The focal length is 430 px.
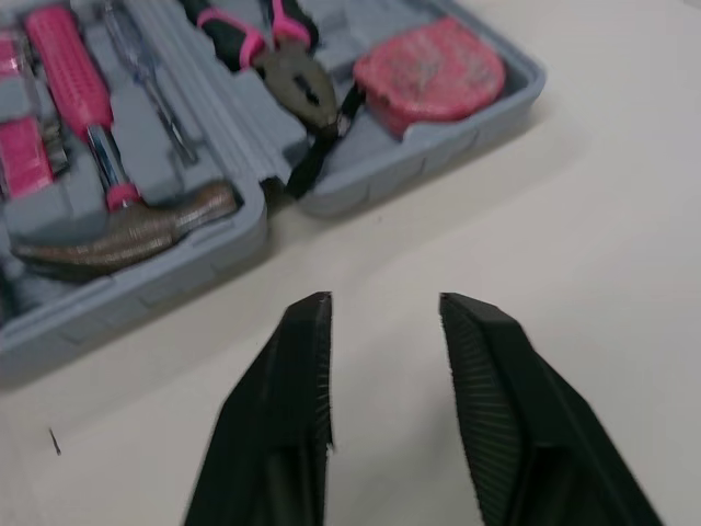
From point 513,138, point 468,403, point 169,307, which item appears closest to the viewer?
point 468,403

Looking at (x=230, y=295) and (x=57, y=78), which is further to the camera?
(x=57, y=78)

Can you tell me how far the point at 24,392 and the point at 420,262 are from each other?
137 millimetres

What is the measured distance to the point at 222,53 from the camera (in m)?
0.195

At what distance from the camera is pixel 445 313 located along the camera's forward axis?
96 millimetres

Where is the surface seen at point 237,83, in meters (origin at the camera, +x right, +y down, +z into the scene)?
(-0.049, -0.078, 0.182)

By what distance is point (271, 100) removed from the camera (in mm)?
175

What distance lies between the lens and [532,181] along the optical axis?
16.6 centimetres

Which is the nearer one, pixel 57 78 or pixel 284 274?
pixel 284 274

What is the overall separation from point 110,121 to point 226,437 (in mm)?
172

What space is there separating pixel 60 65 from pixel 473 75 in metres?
0.184

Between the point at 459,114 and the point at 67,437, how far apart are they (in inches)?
6.75

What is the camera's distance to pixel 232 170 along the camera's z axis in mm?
157

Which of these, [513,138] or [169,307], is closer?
[169,307]

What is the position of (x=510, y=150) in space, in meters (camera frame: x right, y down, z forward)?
(0.064, -0.047, 0.175)

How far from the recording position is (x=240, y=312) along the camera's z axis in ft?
0.482

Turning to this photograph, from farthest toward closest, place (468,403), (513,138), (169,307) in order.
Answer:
(513,138) > (169,307) > (468,403)

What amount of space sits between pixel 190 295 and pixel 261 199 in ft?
0.138

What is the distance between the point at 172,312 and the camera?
149mm

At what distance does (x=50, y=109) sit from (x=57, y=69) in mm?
24

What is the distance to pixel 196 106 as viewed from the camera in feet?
0.572

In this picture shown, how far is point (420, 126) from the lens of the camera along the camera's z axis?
164mm

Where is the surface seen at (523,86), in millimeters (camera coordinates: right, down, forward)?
(69, -73, 173)
